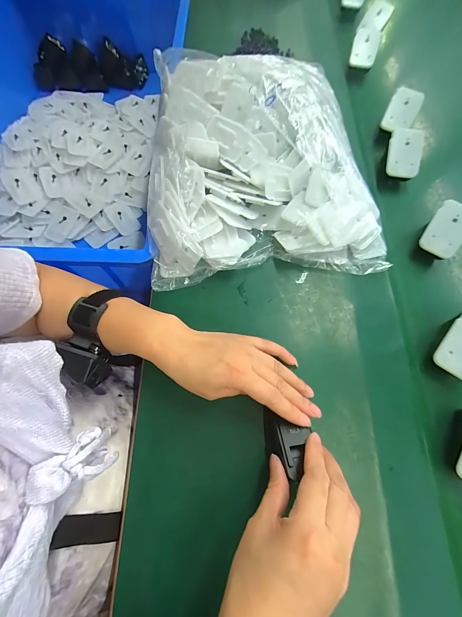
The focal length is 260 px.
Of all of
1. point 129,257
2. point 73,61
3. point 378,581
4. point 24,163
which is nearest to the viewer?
point 378,581

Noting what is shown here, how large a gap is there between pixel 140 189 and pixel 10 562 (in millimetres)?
522

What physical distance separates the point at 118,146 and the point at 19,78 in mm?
336

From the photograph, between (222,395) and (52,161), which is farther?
(52,161)

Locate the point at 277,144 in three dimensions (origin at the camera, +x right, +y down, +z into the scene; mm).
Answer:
(64, -227, 356)

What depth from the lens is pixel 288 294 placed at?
1.045ft

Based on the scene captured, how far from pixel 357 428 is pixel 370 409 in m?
0.025

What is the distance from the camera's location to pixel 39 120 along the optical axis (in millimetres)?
514

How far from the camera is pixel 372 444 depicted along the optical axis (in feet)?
0.846

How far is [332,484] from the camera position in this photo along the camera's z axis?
0.193 metres

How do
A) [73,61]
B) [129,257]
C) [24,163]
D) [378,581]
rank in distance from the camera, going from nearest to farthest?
[378,581] < [129,257] < [24,163] < [73,61]

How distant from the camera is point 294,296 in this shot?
316 mm

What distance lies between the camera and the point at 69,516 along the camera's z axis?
23.5 centimetres

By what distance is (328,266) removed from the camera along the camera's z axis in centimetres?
31.9

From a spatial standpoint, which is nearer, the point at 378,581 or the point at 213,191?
the point at 378,581

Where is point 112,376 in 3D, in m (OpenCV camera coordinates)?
(-0.158, 0.090, 0.341)

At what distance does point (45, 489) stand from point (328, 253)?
338 millimetres

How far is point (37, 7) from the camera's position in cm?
47.4

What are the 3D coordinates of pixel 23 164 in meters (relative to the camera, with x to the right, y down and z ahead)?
(-0.376, -0.262, 0.466)

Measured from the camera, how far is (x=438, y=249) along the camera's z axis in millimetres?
314

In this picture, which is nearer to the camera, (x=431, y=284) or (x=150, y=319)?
(x=150, y=319)

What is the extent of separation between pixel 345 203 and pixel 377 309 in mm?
131

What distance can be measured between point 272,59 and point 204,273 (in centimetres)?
28.8
